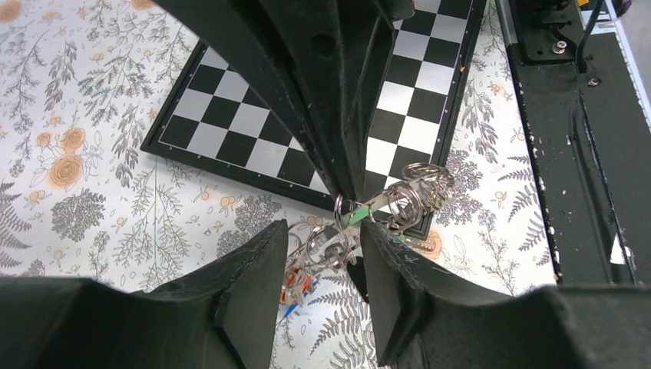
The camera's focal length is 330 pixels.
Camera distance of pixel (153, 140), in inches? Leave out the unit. 14.2
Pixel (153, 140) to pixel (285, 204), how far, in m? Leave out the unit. 0.163
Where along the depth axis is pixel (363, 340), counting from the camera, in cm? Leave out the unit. 30.2
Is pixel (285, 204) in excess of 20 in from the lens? no
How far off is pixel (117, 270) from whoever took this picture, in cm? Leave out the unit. 34.0
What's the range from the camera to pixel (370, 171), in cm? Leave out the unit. 33.2
